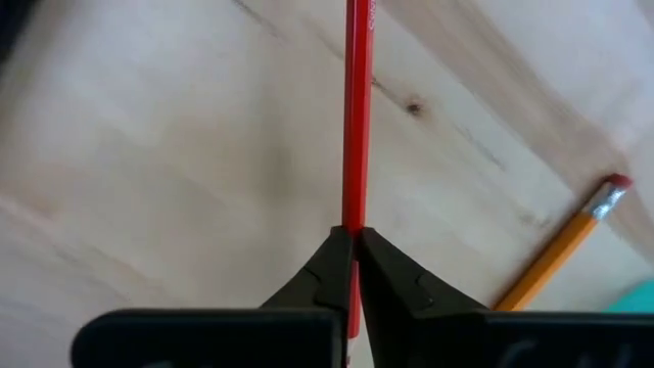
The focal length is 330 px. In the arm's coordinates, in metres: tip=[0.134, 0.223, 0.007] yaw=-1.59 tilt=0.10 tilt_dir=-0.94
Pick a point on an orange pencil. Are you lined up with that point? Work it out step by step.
Orange pencil: pixel (562, 246)
Spot straight below the gripper: (350, 218)
Error right in the image ≈ 0.089 m
Error up in the image ≈ -0.014 m
Image right, in the arm's axes = (cos(yaw), sin(yaw)) = (cos(-1.59), sin(-1.59)) = (-0.019, -1.000)
Image up, in the arm's axes = (-sin(yaw), cos(yaw)) = (1.000, -0.019)
Move = error right × image right + error up × image up = 0.089 × (-0.019, -1.000) + (-0.014) × (1.000, -0.019) = (-0.016, -0.089) m
Target = tip + move = (0.134, 0.223) + (-0.016, -0.089) = (0.118, 0.134) m
Distance to move = √((-0.016)² + (-0.089)²) = 0.090 m
Lined up (within 0.02 m)? 0.090 ≥ 0.02, so no
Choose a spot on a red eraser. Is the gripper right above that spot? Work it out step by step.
Red eraser: pixel (620, 180)
Spot straight below the gripper: (350, 218)
Error right in the image ≈ 0.108 m
Error up in the image ≈ 0.014 m
Image right, in the arm's axes = (cos(yaw), sin(yaw)) = (cos(-1.59), sin(-1.59)) = (-0.019, -1.000)
Image up, in the arm's axes = (-sin(yaw), cos(yaw)) = (1.000, -0.019)
Move = error right × image right + error up × image up = 0.108 × (-0.019, -1.000) + 0.014 × (1.000, -0.019) = (0.012, -0.108) m
Target = tip + move = (0.134, 0.223) + (0.012, -0.108) = (0.146, 0.115) m
Distance to move = √(0.012² + (-0.108)²) = 0.109 m
Lined up (within 0.02 m)? 0.109 ≥ 0.02, so no
